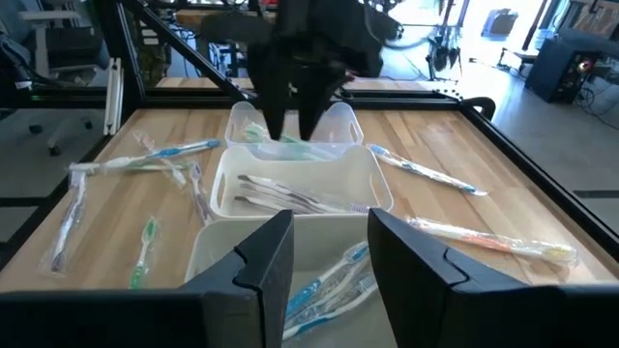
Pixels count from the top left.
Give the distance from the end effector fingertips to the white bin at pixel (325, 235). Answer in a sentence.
The separation between the fingertips and the white bin at pixel (325, 235) measures 22 centimeters.
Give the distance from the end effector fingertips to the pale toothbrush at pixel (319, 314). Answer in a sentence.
The separation between the fingertips and the pale toothbrush at pixel (319, 314) measures 21 centimeters.
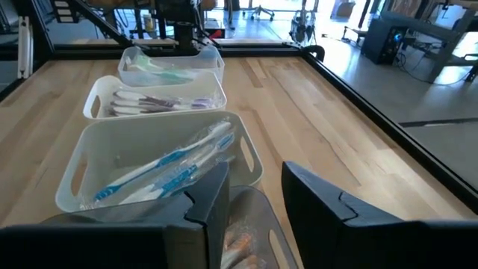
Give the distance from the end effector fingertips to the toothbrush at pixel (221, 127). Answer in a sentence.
The separation between the fingertips and the toothbrush at pixel (221, 127) measures 22 centimeters.
